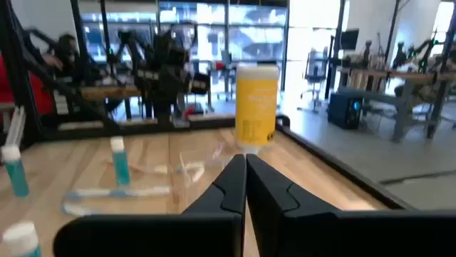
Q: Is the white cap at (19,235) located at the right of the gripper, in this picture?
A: No
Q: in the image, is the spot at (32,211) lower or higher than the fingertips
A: Lower
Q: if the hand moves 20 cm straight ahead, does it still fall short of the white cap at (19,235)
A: No
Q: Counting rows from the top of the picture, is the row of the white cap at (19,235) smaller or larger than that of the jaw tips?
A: Larger
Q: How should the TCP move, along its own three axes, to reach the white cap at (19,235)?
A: Left 20.2 cm, down 11.3 cm, forward 6.7 cm
